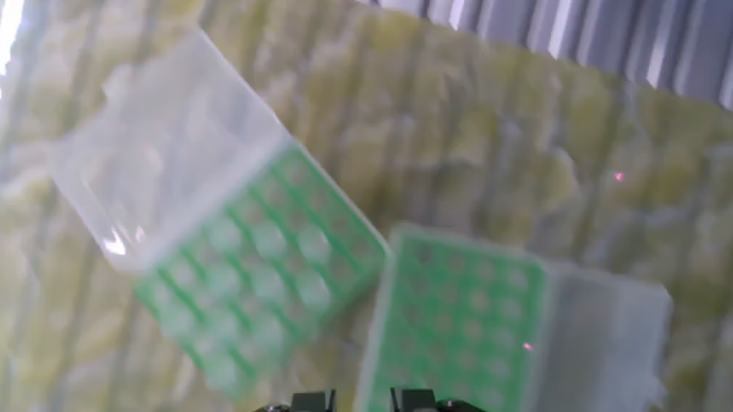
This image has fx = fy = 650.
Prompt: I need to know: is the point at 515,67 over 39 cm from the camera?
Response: yes

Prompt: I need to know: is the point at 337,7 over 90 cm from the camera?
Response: no

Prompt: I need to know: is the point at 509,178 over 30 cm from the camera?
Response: yes

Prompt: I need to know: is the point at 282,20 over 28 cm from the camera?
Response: yes

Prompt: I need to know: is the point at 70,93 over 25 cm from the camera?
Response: yes

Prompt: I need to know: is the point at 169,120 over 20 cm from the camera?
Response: yes

